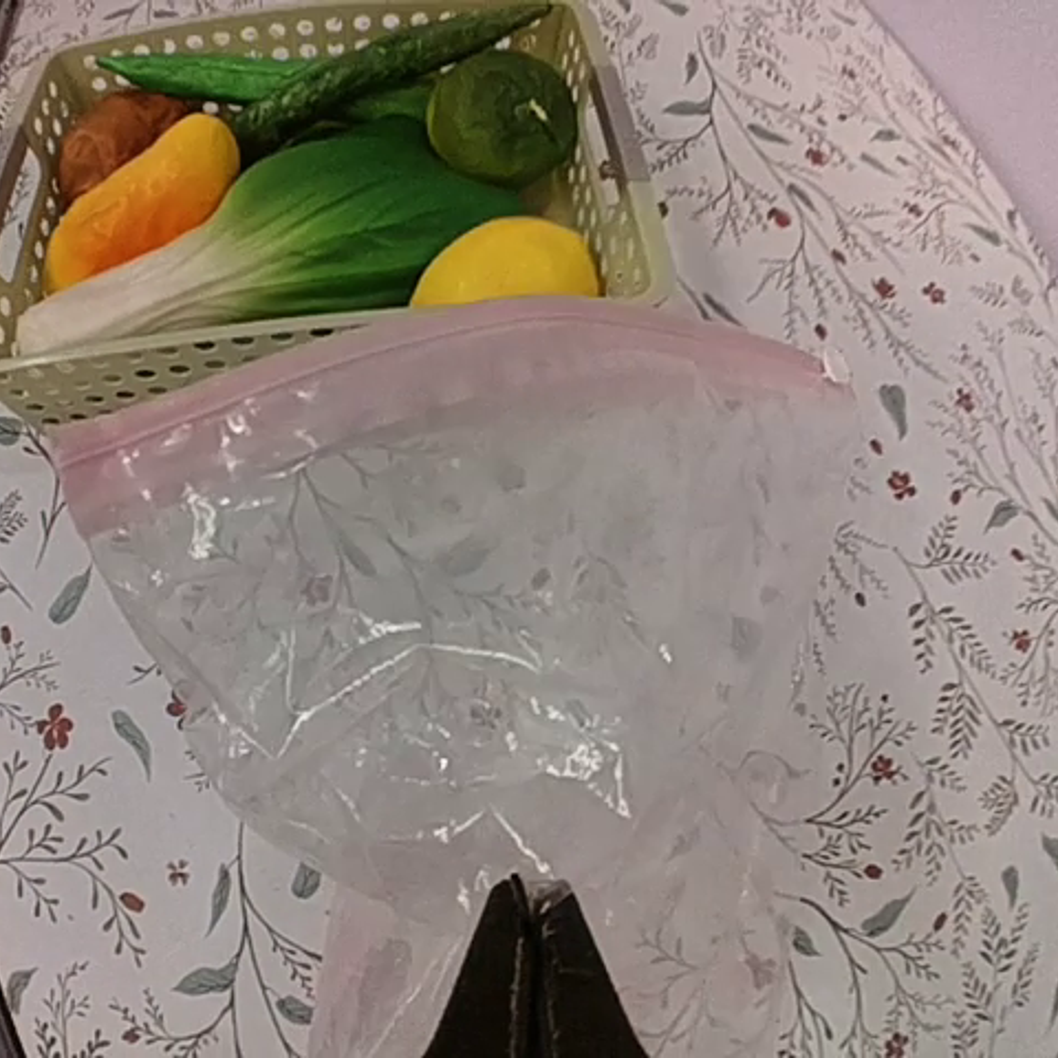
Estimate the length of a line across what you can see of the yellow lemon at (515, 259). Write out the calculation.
Real span ≈ 6.7 cm
Edge pixels: (430, 265), (591, 255)
Apparent span = √((591 − 430)² + (265 − 255)²) = 161 px
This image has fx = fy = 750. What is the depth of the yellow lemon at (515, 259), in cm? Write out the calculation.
Distance = focal length × real span ÷ apparent span = 750 × 6.7 ÷ 161 = 31.2 cm
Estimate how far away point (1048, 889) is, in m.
0.29
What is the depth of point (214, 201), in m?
0.30
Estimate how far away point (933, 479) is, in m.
0.35
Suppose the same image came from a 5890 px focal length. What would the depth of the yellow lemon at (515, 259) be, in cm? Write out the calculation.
Distance = focal length × real span ÷ apparent span = 5890 × 6.7 ÷ 161 = 245.1 cm
